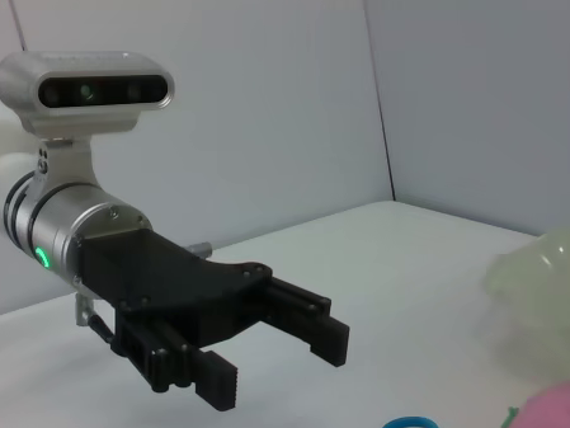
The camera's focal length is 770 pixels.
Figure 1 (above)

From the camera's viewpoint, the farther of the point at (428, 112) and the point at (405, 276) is the point at (428, 112).
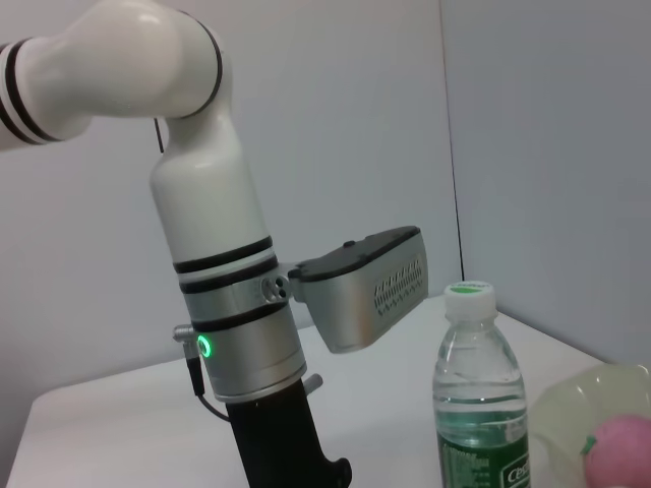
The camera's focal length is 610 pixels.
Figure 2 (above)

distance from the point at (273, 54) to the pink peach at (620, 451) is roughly sixty centimetres
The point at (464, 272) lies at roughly ninety-five centimetres from the camera.
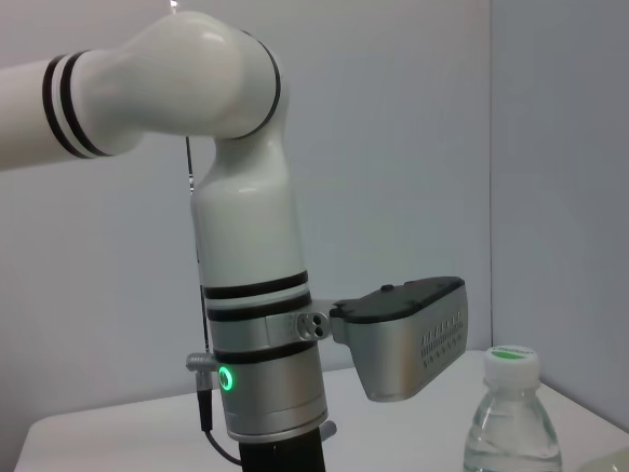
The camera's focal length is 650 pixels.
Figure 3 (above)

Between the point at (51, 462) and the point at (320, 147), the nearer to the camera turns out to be the point at (51, 462).
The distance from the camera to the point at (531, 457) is thirty-eight centimetres.
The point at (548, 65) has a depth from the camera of seventy-four centimetres.
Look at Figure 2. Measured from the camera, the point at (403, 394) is sixty-five centimetres away.
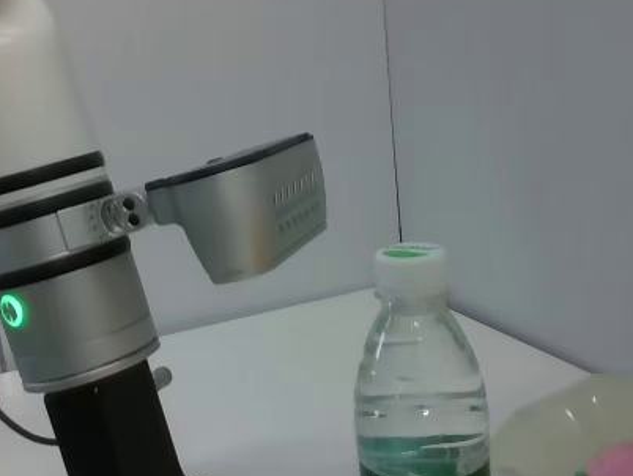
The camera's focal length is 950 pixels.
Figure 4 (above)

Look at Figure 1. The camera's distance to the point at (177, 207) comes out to ninety centimetres.
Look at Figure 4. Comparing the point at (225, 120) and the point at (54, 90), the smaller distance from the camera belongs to the point at (54, 90).
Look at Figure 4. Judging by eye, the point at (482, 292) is eighty-five centimetres from the camera.
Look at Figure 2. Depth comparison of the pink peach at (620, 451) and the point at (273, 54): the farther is the point at (273, 54).
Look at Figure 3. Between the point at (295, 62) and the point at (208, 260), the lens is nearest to the point at (208, 260).
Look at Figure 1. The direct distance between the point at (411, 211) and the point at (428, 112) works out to twelve centimetres.
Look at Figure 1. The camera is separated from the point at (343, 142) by ninety-seven centimetres.
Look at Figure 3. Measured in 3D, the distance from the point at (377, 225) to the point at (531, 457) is fifty-one centimetres.
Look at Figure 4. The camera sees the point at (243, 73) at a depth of eighty-seven centimetres.
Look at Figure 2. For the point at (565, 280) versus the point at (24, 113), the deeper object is the point at (565, 280).
